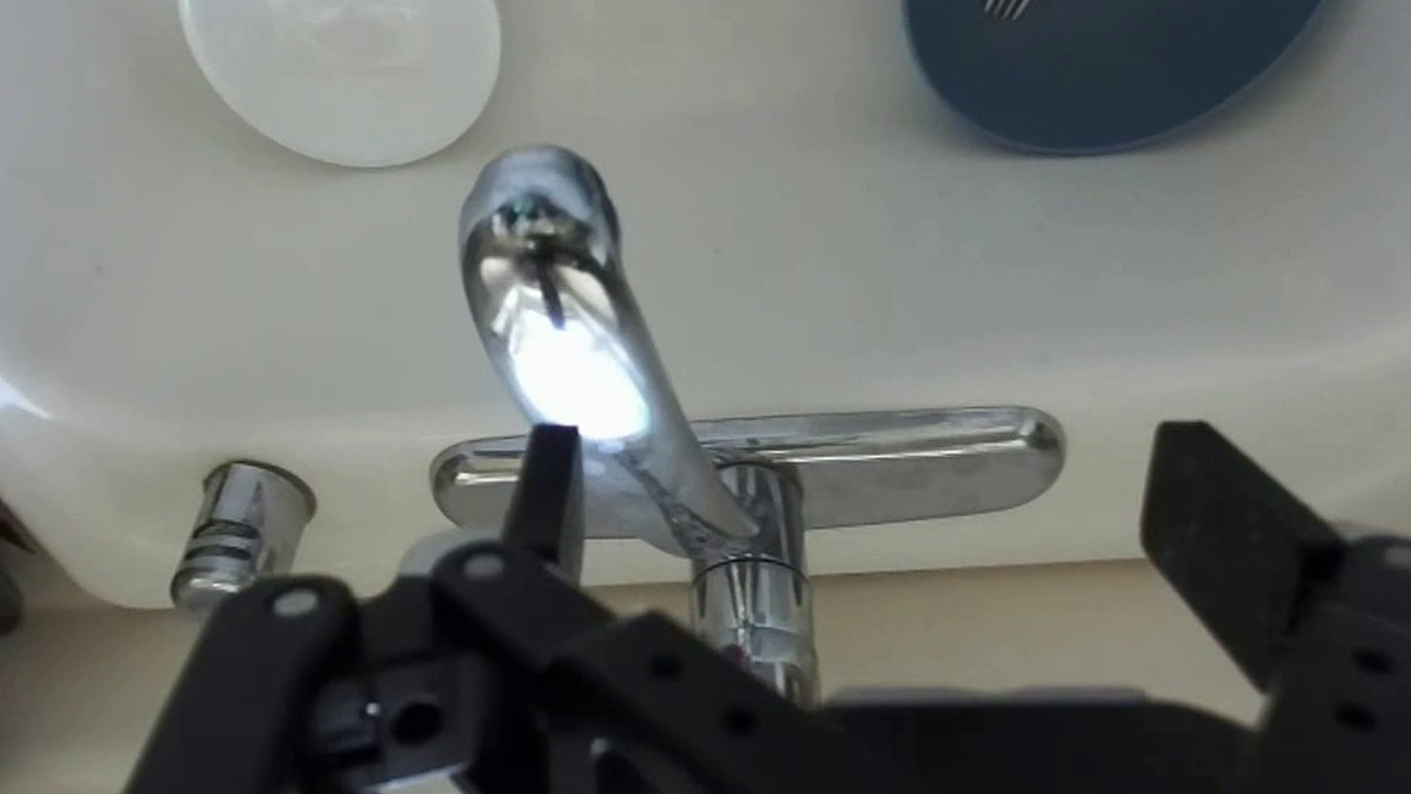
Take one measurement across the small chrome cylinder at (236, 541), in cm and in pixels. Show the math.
Physical size ~ 4.0 cm
Endpoints: (194, 527), (293, 560)
Size in pixels = sqrt((293 - 194)**2 + (560 - 527)**2) = 104 px
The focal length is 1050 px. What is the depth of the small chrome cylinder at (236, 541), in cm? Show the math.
Distance from the camera = focal length * physical size / size in pixels = 1050 * 4.0 / 104 = 40.4 cm
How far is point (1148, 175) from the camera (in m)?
0.47
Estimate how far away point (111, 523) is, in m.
0.45
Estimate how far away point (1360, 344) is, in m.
0.39
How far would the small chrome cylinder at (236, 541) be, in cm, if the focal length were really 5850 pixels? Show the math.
Distance from the camera = focal length * physical size / size in pixels = 5850 * 4.0 / 104 = 225.0 cm
